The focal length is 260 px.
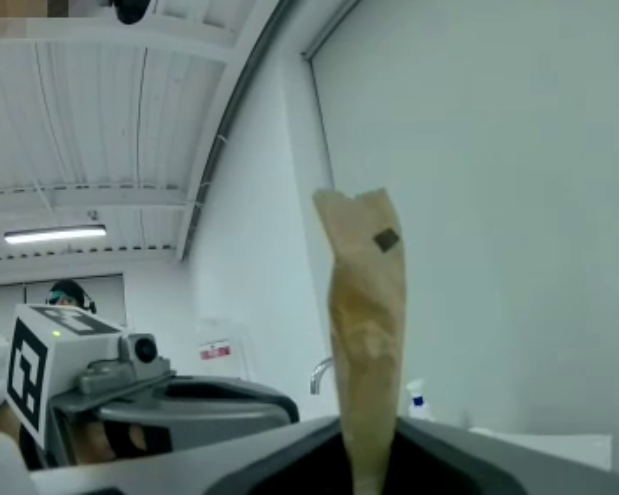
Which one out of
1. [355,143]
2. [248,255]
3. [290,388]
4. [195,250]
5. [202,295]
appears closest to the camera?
[355,143]

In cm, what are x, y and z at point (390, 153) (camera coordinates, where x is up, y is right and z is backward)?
(29.9, 23.8, -79.4)

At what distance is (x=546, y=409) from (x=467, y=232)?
1.485ft

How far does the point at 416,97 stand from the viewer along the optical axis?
2.329ft

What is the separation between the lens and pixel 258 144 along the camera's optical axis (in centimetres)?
136.3

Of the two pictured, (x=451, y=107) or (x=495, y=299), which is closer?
(x=495, y=299)

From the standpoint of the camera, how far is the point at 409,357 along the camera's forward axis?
69.1cm

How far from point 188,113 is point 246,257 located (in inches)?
47.94

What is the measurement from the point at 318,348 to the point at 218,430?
780 millimetres

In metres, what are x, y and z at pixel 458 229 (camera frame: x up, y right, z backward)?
(0.054, 0.356, -0.580)

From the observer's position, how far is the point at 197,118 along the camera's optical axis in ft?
6.38

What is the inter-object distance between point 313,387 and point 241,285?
1119mm

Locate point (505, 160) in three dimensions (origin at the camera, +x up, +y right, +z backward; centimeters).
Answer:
(21.2, 41.8, -47.9)

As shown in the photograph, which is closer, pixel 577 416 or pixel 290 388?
pixel 577 416

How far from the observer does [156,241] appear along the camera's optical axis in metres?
3.84

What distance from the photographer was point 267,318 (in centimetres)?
123.8

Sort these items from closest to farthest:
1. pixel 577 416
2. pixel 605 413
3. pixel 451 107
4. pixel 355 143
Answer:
pixel 605 413
pixel 577 416
pixel 451 107
pixel 355 143

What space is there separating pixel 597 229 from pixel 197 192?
2807 mm

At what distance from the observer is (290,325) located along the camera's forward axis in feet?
3.37

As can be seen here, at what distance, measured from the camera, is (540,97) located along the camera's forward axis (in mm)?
405

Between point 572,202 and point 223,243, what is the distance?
1.95 metres

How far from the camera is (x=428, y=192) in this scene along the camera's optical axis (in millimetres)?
664

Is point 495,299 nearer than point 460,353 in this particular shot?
Yes
